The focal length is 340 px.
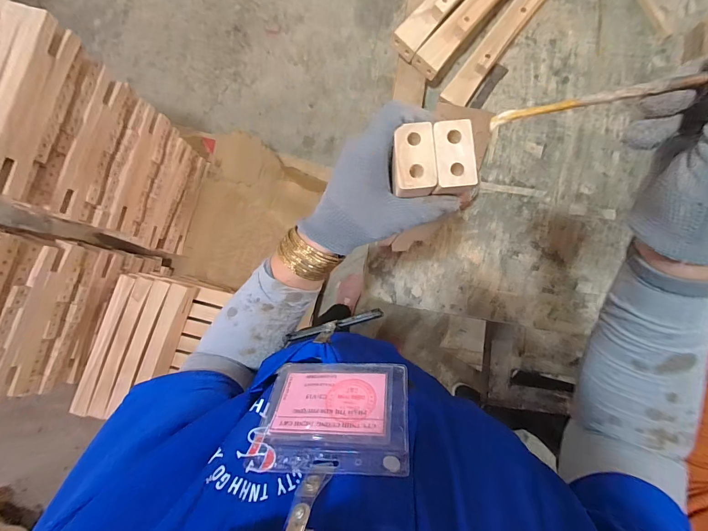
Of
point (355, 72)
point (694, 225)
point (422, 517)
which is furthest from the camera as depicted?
point (355, 72)

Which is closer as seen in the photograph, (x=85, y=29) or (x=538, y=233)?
(x=538, y=233)

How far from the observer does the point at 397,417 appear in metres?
0.229

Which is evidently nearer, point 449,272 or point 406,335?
point 449,272

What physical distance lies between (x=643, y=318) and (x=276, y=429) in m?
0.260

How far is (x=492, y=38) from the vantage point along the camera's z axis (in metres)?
0.608

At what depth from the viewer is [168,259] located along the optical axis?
4.327 feet

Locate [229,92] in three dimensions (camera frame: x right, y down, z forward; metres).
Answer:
(-0.567, -0.786, 1.546)

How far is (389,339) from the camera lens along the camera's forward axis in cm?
138.4

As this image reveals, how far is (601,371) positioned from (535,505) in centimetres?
12.0

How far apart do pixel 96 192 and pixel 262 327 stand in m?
0.882

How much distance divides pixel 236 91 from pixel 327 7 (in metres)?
0.576

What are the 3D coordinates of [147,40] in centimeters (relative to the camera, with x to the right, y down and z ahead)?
(-97.7, -106.3, 161.1)

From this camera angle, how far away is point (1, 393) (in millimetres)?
821

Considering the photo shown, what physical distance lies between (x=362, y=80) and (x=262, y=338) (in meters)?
1.454

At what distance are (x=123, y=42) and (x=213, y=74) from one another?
1.589 feet

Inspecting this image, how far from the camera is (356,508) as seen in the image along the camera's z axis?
19.3 cm

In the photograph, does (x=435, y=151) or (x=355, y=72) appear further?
(x=355, y=72)

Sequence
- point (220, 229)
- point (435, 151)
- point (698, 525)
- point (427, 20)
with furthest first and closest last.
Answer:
1. point (220, 229)
2. point (427, 20)
3. point (698, 525)
4. point (435, 151)

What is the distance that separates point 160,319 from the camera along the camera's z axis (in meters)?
0.929

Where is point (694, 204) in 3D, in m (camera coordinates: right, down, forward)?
(0.166, -0.030, 0.166)

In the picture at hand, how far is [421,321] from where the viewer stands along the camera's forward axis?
1.377m

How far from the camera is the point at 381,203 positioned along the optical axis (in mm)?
261
